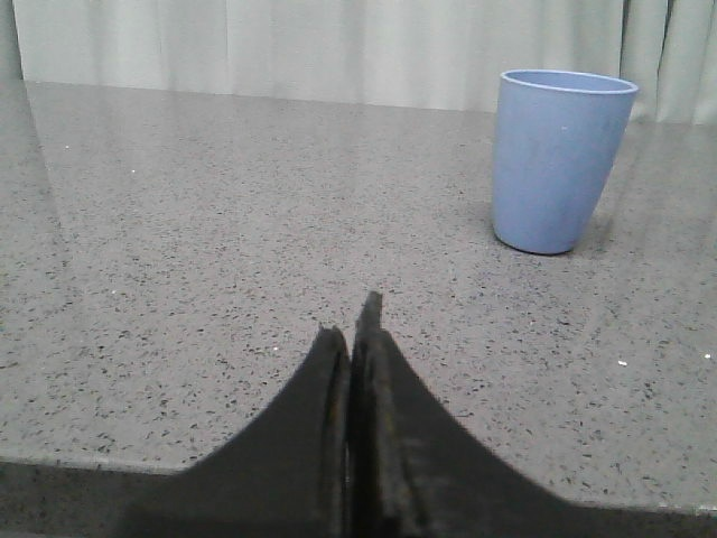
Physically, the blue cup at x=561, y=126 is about one hundred twenty millimetres in length.
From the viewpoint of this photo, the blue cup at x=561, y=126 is three hundred eight millimetres away.
